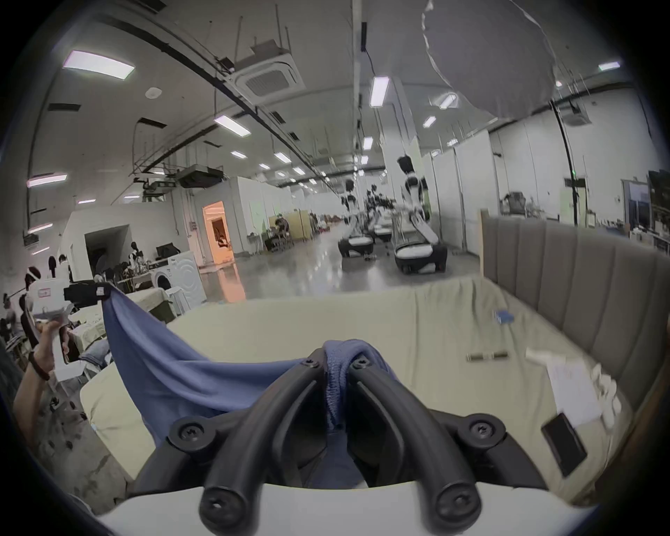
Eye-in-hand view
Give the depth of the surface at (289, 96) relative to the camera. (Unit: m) around 4.753 m
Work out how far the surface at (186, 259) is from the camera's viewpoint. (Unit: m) around 2.435 m
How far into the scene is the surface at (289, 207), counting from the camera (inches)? around 310.6 in
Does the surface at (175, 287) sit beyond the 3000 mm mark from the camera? no
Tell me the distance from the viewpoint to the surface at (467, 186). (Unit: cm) around 248.1 cm
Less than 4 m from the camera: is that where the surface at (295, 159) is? no
